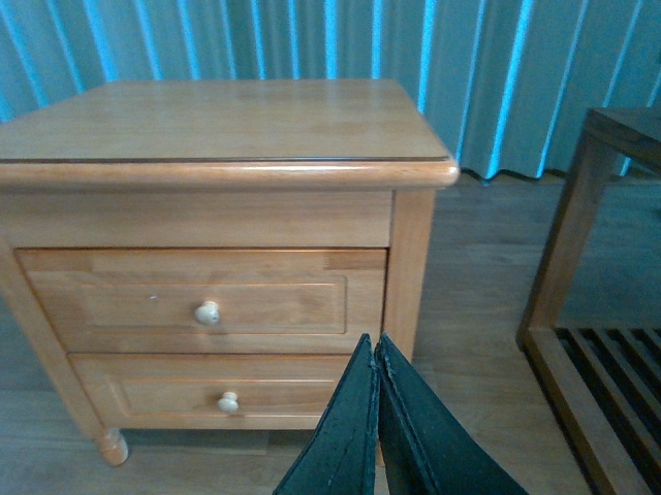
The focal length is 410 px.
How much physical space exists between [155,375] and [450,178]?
41.1 cm

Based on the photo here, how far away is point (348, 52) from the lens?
4.435 feet

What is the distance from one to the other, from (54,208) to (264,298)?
0.696ft

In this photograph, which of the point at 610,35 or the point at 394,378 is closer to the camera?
the point at 394,378

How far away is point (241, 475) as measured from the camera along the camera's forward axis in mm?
610

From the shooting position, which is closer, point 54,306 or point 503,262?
point 54,306

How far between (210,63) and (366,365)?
149.9 cm

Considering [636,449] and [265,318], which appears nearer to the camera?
[265,318]

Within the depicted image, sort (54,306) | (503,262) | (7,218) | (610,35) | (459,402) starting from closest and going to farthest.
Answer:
(7,218), (54,306), (459,402), (503,262), (610,35)

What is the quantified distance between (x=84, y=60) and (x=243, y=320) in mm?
1340

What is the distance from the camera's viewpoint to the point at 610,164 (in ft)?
1.988

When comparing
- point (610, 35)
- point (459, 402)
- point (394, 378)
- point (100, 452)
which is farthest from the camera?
point (610, 35)

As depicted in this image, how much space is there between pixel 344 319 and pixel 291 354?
8.3 centimetres

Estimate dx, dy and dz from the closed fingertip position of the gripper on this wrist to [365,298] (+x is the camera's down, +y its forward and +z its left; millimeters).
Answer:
(26, 327, -27)

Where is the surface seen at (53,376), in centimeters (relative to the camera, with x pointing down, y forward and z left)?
(15.3, 50.0, 34.2)

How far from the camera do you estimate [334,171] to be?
1.119 feet

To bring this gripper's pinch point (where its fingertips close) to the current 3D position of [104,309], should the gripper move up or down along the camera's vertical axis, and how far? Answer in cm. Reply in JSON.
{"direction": "down", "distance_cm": 4.0}

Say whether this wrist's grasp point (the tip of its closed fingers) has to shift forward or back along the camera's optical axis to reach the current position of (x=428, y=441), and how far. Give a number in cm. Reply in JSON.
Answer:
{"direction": "back", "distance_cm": 3.5}

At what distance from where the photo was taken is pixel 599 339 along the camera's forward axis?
77.8cm

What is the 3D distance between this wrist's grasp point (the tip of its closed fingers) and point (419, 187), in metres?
0.269

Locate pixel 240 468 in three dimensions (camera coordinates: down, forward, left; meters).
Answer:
(0.329, 0.619, 0.139)

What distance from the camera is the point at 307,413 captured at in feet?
1.760

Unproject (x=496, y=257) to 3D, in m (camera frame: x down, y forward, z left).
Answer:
(0.014, 1.125, -0.452)

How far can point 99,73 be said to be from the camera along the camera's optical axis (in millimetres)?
1354

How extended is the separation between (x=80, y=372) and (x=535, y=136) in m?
1.513

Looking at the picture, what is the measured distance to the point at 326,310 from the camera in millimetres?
437

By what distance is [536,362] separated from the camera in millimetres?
751
